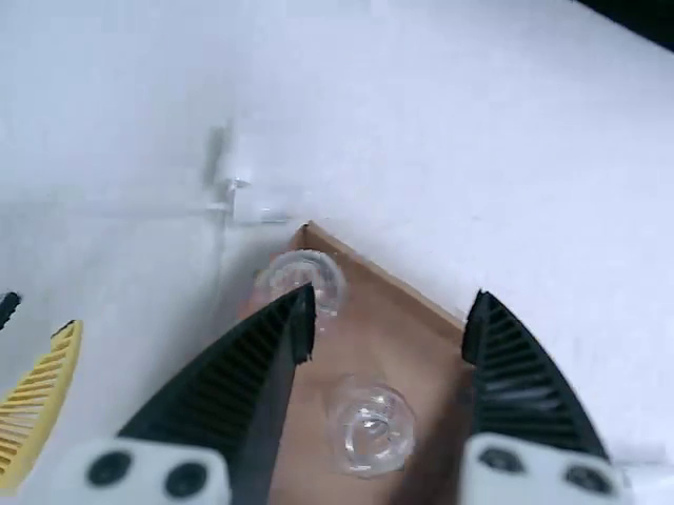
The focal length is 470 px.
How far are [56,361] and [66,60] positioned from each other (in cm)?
24.2

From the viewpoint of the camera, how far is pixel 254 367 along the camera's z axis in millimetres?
106

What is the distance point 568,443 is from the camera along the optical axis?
83 millimetres

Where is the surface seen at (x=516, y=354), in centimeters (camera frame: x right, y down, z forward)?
(3.8, 2.3, 10.7)

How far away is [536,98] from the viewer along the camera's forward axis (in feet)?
1.056

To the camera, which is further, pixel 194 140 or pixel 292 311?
pixel 194 140

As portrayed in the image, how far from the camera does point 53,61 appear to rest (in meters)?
0.328

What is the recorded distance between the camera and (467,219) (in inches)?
12.06

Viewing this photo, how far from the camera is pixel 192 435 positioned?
84mm

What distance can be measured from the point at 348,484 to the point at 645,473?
173 mm

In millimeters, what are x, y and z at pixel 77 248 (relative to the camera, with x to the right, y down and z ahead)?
(-170, -3, 302)

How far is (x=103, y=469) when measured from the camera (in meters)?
0.072

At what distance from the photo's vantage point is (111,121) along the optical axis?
12.60 inches

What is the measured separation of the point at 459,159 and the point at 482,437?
0.254 metres

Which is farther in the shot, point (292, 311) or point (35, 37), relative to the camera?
point (35, 37)

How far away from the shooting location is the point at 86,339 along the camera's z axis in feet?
0.957

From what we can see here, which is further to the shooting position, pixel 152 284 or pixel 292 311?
pixel 152 284

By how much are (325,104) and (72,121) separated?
17.1 centimetres

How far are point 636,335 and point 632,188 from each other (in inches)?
3.71

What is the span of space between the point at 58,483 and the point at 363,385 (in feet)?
0.738

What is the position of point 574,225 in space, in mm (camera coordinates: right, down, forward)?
(146, -17, 305)
